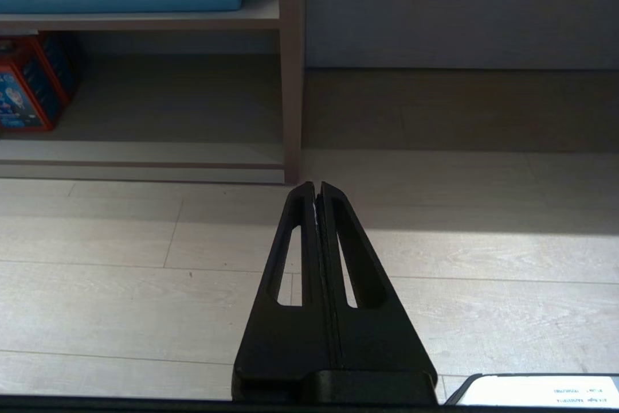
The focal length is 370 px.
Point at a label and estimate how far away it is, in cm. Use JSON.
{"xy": [520, 390], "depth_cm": 43.5}
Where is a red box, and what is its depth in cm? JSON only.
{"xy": [5, 75], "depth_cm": 87.4}
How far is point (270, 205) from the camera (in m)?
0.922
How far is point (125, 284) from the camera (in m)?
0.802
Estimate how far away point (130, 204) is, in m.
0.935
